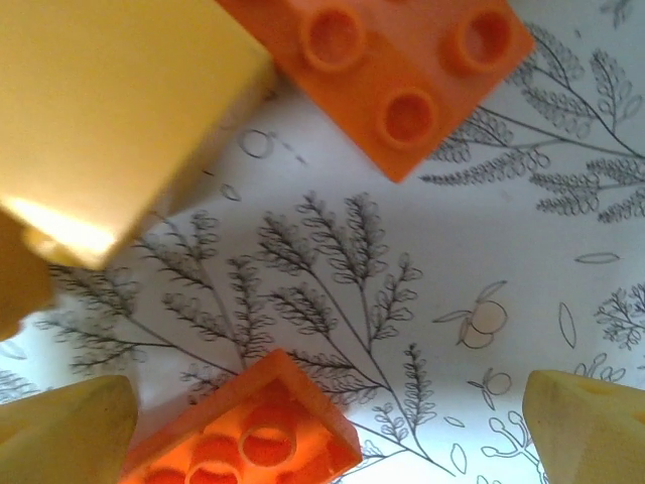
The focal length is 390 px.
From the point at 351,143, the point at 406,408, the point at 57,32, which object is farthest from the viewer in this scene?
the point at 406,408

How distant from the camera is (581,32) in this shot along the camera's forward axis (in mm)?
80

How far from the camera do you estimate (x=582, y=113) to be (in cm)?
8.4

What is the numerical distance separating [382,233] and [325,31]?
45 millimetres

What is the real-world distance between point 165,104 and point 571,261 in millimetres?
94

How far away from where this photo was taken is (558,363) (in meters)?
0.103

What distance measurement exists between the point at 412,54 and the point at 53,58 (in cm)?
4.8

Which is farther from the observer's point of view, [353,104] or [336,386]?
[336,386]

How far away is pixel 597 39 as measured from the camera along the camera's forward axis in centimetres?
8.0

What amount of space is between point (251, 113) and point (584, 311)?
0.306ft

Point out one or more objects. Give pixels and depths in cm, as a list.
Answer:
- orange brick (252, 439): 9.4 cm

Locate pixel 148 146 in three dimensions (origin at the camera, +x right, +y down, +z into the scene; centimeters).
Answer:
(-2.3, -1.2, 5.0)

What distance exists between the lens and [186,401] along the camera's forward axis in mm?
98

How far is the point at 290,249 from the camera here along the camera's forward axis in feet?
0.290

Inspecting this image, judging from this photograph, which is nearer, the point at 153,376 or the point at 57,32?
the point at 57,32

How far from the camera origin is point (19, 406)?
0.075 meters

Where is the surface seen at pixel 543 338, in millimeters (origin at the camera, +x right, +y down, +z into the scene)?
(56, 25, 100)

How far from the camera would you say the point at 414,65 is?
6.0cm
